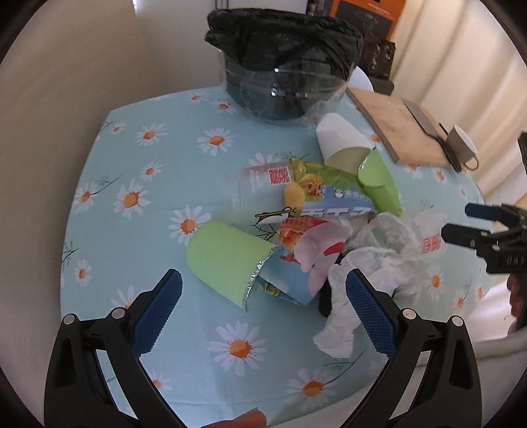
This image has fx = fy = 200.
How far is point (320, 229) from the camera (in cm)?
18.7
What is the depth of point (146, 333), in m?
0.06
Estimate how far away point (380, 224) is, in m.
0.19
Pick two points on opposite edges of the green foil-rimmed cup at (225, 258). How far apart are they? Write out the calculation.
True size ≈ 6.2 cm
Edge pixels: (211, 287), (240, 230)
Apparent size = √((240 - 211)² + (287 - 230)²) = 64 px
